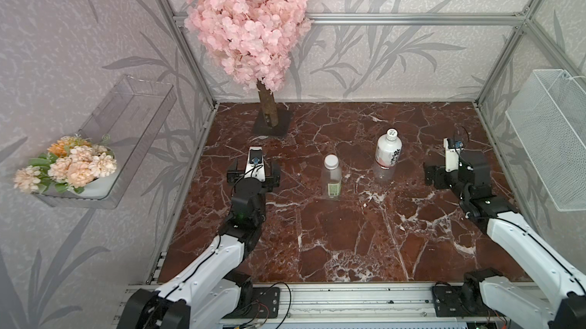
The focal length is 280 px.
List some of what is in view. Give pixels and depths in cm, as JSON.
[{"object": "small clear bottle upright", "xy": [332, 171], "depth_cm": 91.4}, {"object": "pink blossom artificial tree", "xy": [259, 28], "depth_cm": 65.0}, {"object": "dark metal tree base plate", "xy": [261, 127], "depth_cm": 113.5}]
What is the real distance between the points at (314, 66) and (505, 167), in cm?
83.4
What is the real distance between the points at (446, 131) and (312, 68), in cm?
59.7
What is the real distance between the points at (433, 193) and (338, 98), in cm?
56.7
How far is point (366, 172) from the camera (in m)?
1.010
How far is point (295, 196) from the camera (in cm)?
95.0
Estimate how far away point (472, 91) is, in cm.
123.9
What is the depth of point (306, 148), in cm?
108.1
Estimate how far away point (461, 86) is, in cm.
122.8
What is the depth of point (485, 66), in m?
1.149
